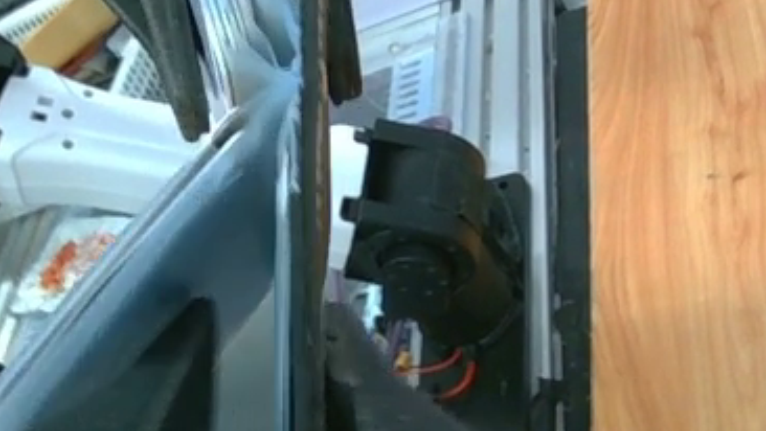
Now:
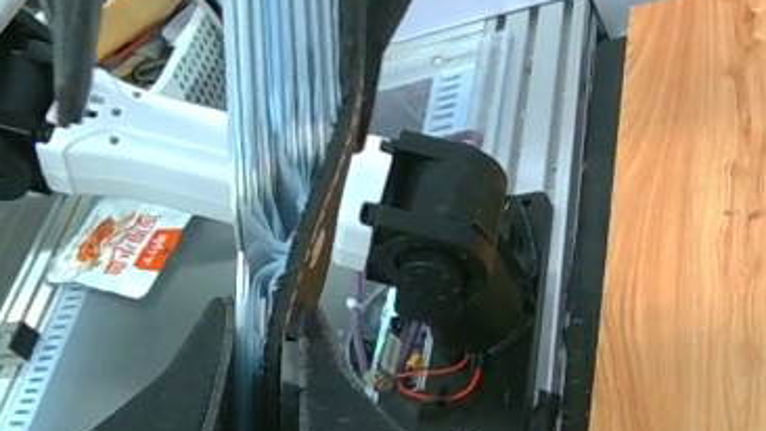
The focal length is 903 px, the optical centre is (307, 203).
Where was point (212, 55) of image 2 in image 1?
[162, 63]
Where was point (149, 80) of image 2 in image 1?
[100, 88]
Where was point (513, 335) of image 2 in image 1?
[504, 324]
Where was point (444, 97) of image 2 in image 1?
[406, 85]
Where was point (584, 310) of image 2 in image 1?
[573, 291]
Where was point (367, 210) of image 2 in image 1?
[347, 205]
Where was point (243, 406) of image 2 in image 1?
on the gripper
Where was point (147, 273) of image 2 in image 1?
hidden
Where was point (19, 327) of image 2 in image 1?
out of view
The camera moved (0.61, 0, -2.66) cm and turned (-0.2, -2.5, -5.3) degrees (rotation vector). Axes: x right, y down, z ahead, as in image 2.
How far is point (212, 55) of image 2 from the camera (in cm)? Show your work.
In image 1: (162, 63)
Lens distortion: small
With the camera's turn undone = (162, 63) rotated by (0.2, 2.5, 5.3) degrees = (216, 50)
Parallax in y = 50 - 55 = -5 px, too small to triangulate
Depth by eye ≈ 87.7 cm
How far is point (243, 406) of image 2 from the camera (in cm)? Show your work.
In image 1: it moves with the camera, so can't triangulate
Depth by eye ≈ 10.7 cm
